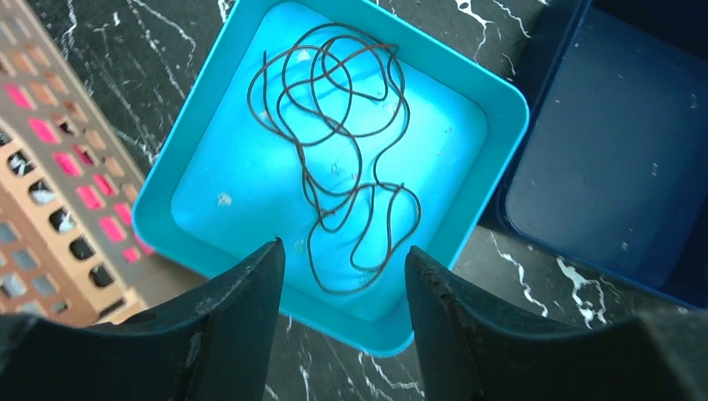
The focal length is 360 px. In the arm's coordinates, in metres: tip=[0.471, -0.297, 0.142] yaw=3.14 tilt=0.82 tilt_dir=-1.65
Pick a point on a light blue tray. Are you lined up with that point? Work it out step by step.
Light blue tray: pixel (219, 200)
Spot straight below the gripper: (330, 219)
Gap right in the image ≈ -0.079 m
Gap up in the image ≈ 0.015 m
Image right, in the arm's axes = (cos(yaw), sin(yaw)) = (cos(3.14), sin(3.14)) = (-1.000, 0.002)
Image up, in the arm's axes = (-sin(yaw), cos(yaw)) = (-0.002, -1.000)
Move = gap right * image right + gap up * image up = -0.079 * (-1.000, 0.002) + 0.015 * (-0.002, -1.000) = (0.079, -0.015) m
Goal = tip + move = (0.471, -0.297) + (0.079, -0.015) = (0.550, -0.312) m
Length of the move = sqrt(0.079^2 + (-0.015)^2) = 0.080 m
Lined up (within 0.02 m)? 0.080 >= 0.02, so no
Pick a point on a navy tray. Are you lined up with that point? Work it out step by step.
Navy tray: pixel (603, 188)
Spot straight below the gripper: (330, 219)
Gap right in the image ≈ 0.213 m
Gap up in the image ≈ 0.024 m
Image right, in the arm's axes = (cos(yaw), sin(yaw)) = (cos(3.14), sin(3.14)) = (-1.000, 0.002)
Image up, in the arm's axes = (-sin(yaw), cos(yaw)) = (-0.002, -1.000)
Move = gap right * image right + gap up * image up = 0.213 * (-1.000, 0.002) + 0.024 * (-0.002, -1.000) = (-0.213, -0.024) m
Goal = tip + move = (0.471, -0.297) + (-0.213, -0.024) = (0.258, -0.321) m
Length of the move = sqrt((-0.213)^2 + (-0.024)^2) = 0.214 m
Lined up (within 0.02 m)? 0.214 >= 0.02, so no
